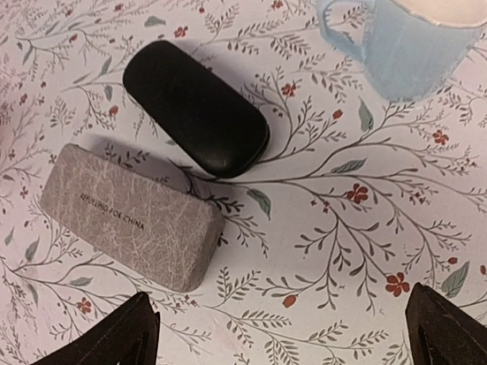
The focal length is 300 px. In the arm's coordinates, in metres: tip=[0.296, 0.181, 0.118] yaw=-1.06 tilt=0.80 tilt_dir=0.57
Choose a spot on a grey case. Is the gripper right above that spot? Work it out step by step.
Grey case: pixel (160, 231)
Where the gripper would land: (292, 286)
Gap right in the image ≈ -0.086 m
Gap up in the image ≈ 0.037 m
Image right, in the arm's axes = (cos(yaw), sin(yaw)) = (cos(-1.06), sin(-1.06)) = (0.489, -0.872)
Image up, in the arm's axes = (-sin(yaw), cos(yaw)) = (0.872, 0.489)
Move = gap right * image right + gap up * image up = -0.086 * (0.489, -0.872) + 0.037 * (0.872, 0.489) = (-0.010, 0.093) m
New position = tip + move = (0.296, 0.181) + (-0.010, 0.093) = (0.286, 0.274) m
Length of the move = sqrt((-0.010)^2 + 0.093^2) = 0.094 m
Lined up (within 0.02 m)? 0.094 >= 0.02, so no
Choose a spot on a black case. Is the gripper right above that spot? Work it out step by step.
Black case: pixel (223, 132)
Where the gripper would land: (292, 286)
Gap right in the image ≈ -0.045 m
Gap up in the image ≈ 0.108 m
Image right, in the arm's axes = (cos(yaw), sin(yaw)) = (cos(-1.06), sin(-1.06)) = (0.489, -0.872)
Image up, in the arm's axes = (-sin(yaw), cos(yaw)) = (0.872, 0.489)
Move = gap right * image right + gap up * image up = -0.045 * (0.489, -0.872) + 0.108 * (0.872, 0.489) = (0.072, 0.092) m
New position = tip + move = (0.296, 0.181) + (0.072, 0.092) = (0.368, 0.273) m
Length of the move = sqrt(0.072^2 + 0.092^2) = 0.117 m
Lined up (within 0.02 m)? 0.117 >= 0.02, so no
